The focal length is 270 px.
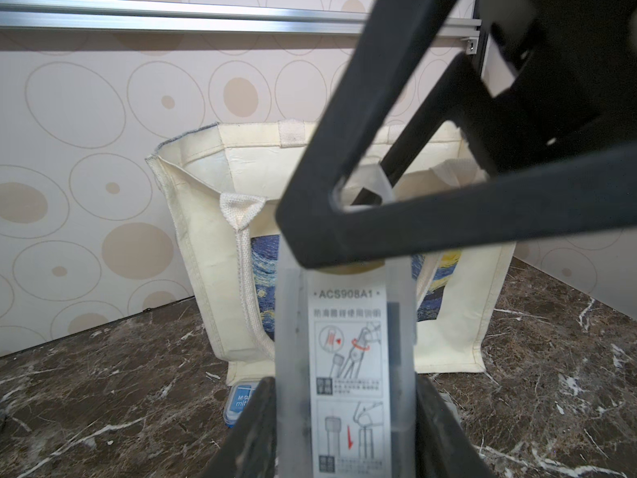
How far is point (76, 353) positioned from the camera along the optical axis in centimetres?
46.3

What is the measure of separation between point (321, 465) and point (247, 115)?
0.52 meters

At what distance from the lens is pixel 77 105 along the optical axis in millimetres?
418

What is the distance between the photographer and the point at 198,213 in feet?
0.88

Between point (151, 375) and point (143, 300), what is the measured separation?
0.618 feet

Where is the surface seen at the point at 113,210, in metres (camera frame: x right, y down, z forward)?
(-0.336, -0.045, 0.486)

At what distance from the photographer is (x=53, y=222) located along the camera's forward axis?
0.46 metres

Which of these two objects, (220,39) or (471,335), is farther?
(220,39)

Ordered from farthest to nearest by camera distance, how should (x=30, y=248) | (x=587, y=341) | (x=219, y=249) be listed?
(x=30, y=248) → (x=587, y=341) → (x=219, y=249)

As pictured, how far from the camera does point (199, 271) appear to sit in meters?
0.30

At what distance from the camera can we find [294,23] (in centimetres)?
44.6

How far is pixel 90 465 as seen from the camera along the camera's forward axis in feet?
1.07

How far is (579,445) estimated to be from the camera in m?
0.28

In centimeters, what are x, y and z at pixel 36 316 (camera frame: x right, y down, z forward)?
(-46.5, 12.0, 50.0)

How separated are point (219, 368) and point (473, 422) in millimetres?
343

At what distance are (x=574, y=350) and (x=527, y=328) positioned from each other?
0.201ft

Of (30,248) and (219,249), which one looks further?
(30,248)

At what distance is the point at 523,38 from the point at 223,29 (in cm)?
45.4

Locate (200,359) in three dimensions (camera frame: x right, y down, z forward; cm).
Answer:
(-17.4, 16.9, 43.0)

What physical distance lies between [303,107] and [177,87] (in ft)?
0.69

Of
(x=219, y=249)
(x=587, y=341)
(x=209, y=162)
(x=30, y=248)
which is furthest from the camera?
(x=30, y=248)

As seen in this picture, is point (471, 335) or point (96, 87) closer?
point (471, 335)

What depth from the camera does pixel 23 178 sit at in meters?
0.43
